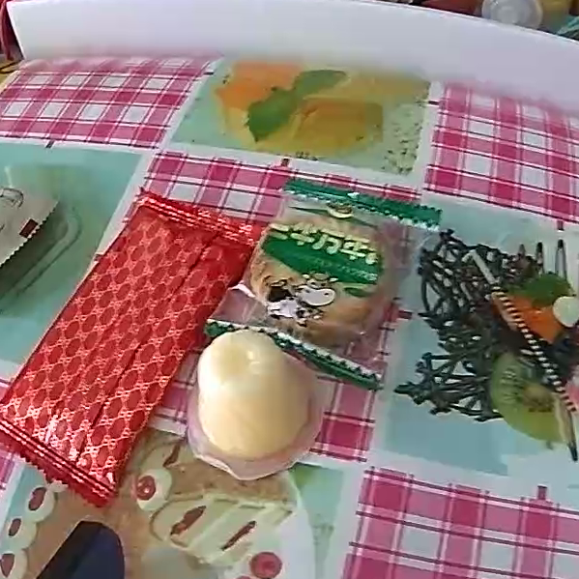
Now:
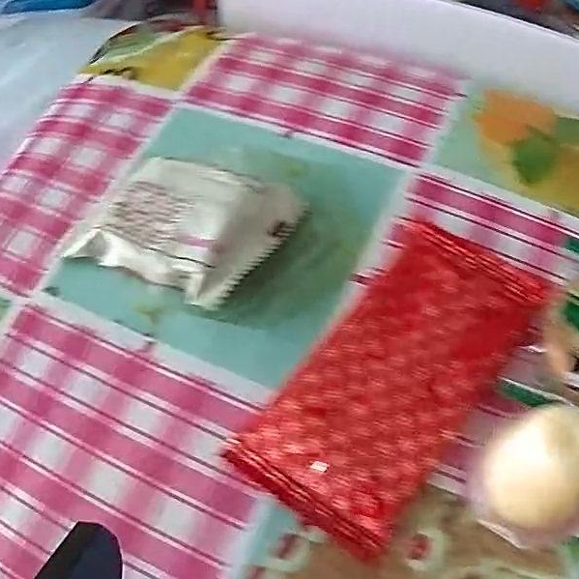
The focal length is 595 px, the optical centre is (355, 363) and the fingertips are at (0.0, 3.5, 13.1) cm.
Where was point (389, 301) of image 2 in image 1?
[110, 270]
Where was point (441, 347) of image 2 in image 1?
[154, 302]
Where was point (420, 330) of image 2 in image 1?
[137, 289]
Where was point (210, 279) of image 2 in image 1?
out of view
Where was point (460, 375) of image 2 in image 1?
[171, 324]
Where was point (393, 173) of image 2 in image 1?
[135, 158]
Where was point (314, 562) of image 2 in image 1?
[58, 510]
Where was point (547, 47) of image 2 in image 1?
[292, 9]
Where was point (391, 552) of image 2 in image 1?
[121, 494]
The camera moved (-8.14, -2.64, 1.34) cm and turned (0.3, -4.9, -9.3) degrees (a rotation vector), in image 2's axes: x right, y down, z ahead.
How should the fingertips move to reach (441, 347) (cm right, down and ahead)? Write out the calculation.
Same point in image 1: (154, 302)
Lens distortion: small
Without the rotation = (154, 302) rotated by (-0.3, 4.9, 9.3) degrees = (221, 280)
Shift in x = 221 - 441 = -220 px
Pixels from centre = 221 - 355 = -134 px
Depth = (focal length * move right - pixels from centre * move ahead) / shift = (595 * (-8.14) - (-134) * 1.34) / (-220) = (-4843.3 - (-179.56)) / (-220) = -4663.74 / (-220) = 21.2 cm
Right of the camera = (x - centre x) * depth / focal length = (441 - 355) * 21.2 / 595 = 3.1 cm
Down from the camera = (y - centre y) * depth / focal length = (347 - 363) * 21.2 / 595 = -0.6 cm
Offset = (right, down, depth) - fingertips = (3.1, -0.6, 21.2) - (0.0, 3.5, 13.1) = (3.1, -4.1, 8.1) cm
Between the fingers? no
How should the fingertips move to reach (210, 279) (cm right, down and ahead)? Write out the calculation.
Same point in image 1: out of view, so can't triangulate
Depth by eye ≈ 20.4 cm
Right of the camera ≈ -5.1 cm
Down from the camera ≈ -3.0 cm
Offset = (right, down, depth) - fingertips = (-5.1, -3.0, 20.4) - (0.0, 3.5, 13.1) = (-5.1, -6.5, 7.3) cm
Between the fingers? no
